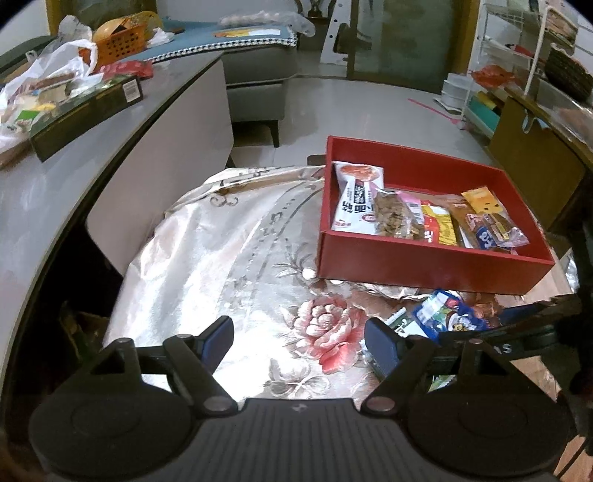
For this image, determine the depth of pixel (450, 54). Pixel (450, 54) sits about 125.6 centimeters away.
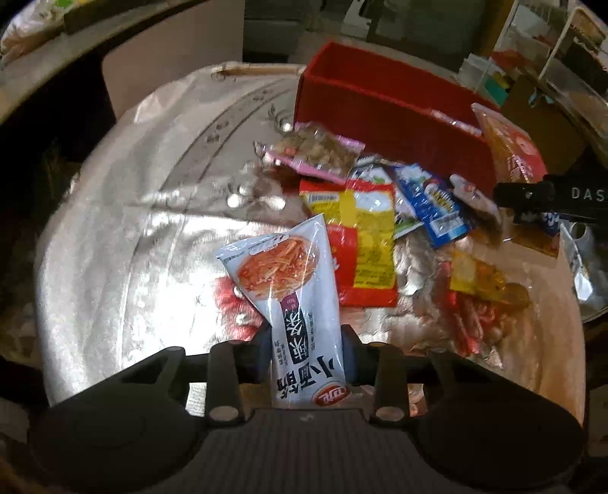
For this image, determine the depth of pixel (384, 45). Pixel (384, 45) sits about 139.1 centimeters away.
